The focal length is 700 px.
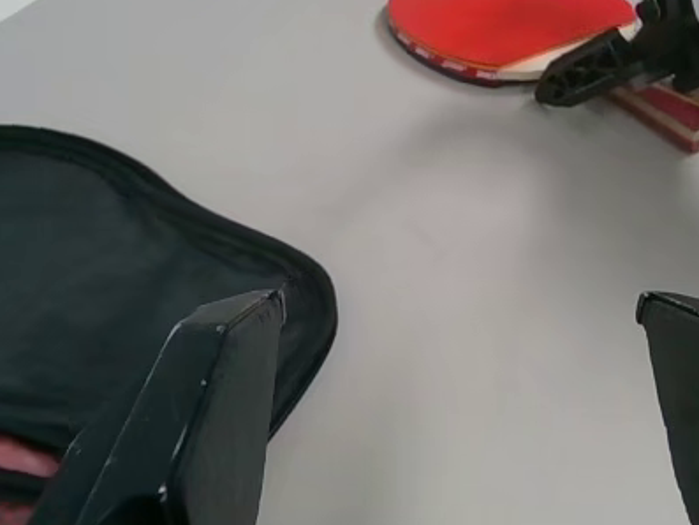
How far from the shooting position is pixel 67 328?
27.3cm

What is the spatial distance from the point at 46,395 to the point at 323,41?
29.1cm

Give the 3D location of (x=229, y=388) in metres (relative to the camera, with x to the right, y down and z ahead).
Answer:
(-0.012, 0.013, 0.074)

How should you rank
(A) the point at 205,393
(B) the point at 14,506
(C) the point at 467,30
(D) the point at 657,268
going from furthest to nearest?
1. (C) the point at 467,30
2. (D) the point at 657,268
3. (B) the point at 14,506
4. (A) the point at 205,393

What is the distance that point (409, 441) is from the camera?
241 mm

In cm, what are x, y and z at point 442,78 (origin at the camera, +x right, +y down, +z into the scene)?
(5.6, -11.0, 41.1)

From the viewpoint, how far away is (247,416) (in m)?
0.081

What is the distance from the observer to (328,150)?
364mm

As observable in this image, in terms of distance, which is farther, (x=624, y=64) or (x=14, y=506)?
(x=624, y=64)

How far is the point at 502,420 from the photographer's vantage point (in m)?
0.243

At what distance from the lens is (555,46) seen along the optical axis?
406 mm

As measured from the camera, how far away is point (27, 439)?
0.753ft

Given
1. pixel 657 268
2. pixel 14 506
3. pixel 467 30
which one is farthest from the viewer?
pixel 467 30

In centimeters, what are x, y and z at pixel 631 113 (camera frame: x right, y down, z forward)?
(15.5, -8.2, 37.2)

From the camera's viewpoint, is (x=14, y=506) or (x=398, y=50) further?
(x=398, y=50)

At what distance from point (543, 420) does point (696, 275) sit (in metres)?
0.106

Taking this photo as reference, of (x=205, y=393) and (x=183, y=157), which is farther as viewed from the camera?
(x=183, y=157)

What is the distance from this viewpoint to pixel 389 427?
0.246m

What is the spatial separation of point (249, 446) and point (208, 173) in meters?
0.287

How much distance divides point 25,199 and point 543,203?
9.50 inches

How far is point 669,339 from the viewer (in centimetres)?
9.3
